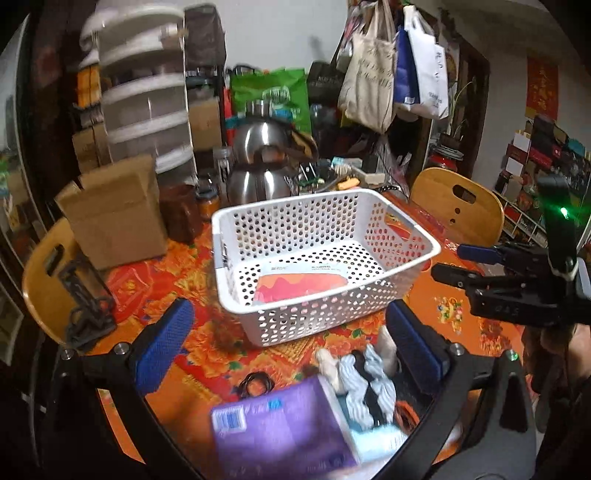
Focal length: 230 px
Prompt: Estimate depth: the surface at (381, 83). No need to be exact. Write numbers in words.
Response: Sixty-seven centimetres

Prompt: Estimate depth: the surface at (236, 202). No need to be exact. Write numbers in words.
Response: Forty-eight centimetres

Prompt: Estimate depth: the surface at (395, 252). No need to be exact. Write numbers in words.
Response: Thirty-eight centimetres

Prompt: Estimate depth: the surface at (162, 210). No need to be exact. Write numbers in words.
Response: Forty-five centimetres

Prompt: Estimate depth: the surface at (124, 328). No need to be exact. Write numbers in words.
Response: Thirty centimetres

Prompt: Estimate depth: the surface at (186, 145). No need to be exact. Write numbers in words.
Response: Fifty-three centimetres

